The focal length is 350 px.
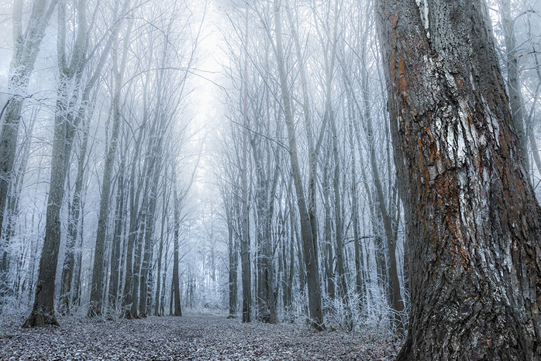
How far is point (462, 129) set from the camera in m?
2.03

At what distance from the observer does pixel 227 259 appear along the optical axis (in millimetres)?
26159

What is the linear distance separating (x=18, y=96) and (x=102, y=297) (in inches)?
277

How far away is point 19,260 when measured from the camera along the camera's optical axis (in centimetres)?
1575

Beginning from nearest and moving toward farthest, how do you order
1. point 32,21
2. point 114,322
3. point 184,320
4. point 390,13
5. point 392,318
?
point 390,13 < point 392,318 < point 32,21 < point 114,322 < point 184,320

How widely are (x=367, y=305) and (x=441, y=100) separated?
572cm

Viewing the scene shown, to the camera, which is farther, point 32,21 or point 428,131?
point 32,21

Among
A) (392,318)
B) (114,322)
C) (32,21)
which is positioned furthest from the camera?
(114,322)

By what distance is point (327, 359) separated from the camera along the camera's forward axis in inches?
161

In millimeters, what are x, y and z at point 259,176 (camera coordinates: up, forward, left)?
(132, 12895, 353)

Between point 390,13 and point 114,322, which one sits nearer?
point 390,13

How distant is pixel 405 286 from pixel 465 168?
541 cm

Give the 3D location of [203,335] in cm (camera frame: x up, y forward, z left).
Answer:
(-321, 725, 135)

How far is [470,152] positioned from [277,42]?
703 cm

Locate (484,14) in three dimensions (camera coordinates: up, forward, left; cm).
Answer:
(110, 229, -142)

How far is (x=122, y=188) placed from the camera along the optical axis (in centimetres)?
1323

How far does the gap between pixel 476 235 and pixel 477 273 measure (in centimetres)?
20

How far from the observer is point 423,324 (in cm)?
203

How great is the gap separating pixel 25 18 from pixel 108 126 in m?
5.26

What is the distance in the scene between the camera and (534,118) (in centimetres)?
905

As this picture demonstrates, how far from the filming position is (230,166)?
51.4ft

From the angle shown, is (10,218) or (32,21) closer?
(32,21)

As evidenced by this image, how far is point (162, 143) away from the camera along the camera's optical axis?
14122 millimetres
